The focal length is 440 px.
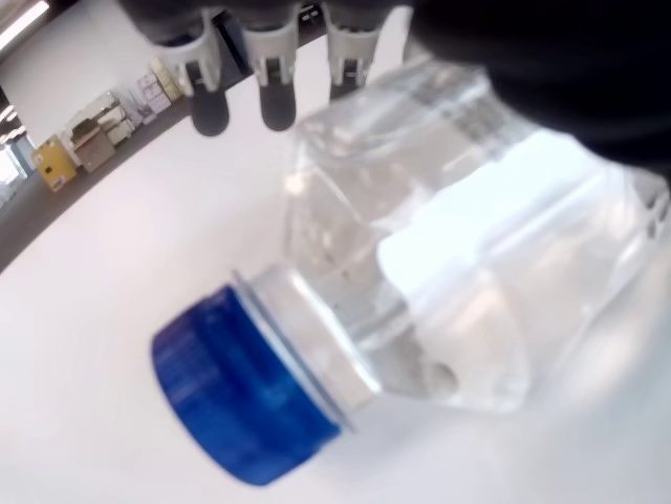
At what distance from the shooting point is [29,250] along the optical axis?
379mm

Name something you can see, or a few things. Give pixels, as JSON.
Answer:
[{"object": "water bottle", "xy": [419, 285]}]

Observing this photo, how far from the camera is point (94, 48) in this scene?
5087mm

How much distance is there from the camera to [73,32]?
4.67 metres
